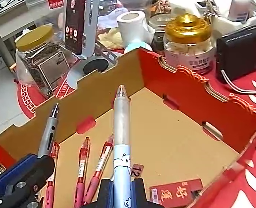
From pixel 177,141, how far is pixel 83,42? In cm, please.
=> I get 26.0 cm.
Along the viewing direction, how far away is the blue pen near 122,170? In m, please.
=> Roughly 0.120 m.
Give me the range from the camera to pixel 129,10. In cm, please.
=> Pixel 129,10 sits about 52.9 cm away.
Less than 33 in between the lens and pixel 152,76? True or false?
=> True
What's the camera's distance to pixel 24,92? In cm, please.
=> 69.2 cm or so.
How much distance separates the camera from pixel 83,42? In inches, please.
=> Pixel 83,42 sits about 16.9 in away.
